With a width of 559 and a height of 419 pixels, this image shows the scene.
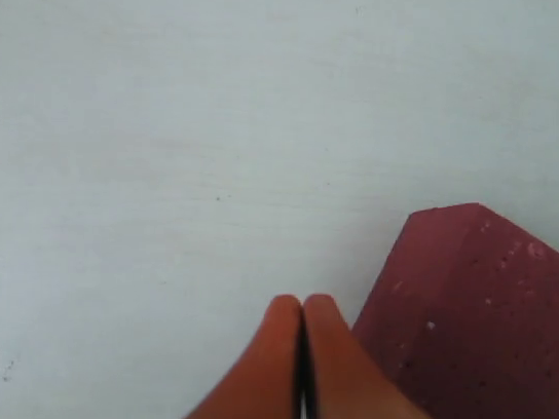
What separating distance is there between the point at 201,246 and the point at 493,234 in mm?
104

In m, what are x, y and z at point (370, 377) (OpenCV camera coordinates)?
(0.014, 0.027, 0.081)

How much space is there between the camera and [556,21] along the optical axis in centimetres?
23.7

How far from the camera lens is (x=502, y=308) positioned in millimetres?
160

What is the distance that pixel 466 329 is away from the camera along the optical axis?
0.157 m

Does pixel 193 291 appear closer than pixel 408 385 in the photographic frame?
No

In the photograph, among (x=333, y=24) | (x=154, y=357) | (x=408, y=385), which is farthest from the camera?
(x=333, y=24)

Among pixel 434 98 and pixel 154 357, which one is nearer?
pixel 154 357

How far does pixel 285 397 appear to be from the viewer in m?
0.076

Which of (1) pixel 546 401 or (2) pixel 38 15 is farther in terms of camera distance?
(2) pixel 38 15

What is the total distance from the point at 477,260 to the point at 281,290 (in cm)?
7.5

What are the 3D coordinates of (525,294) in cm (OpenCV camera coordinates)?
(7.9, 2.7, 16.2)

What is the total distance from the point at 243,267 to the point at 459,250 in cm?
8.1

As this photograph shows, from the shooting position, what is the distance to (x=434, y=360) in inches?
6.04

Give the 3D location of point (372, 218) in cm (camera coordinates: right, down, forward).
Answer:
(3.9, 0.4, 20.9)

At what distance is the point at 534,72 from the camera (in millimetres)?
232

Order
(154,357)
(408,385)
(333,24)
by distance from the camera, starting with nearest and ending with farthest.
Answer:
(408,385) < (154,357) < (333,24)

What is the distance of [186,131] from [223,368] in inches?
3.58

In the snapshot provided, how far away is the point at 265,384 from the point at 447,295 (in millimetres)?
94

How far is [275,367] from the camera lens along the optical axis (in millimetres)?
85

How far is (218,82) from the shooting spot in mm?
202

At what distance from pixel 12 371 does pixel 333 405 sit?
0.481 feet

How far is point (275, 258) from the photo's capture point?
20.0 cm
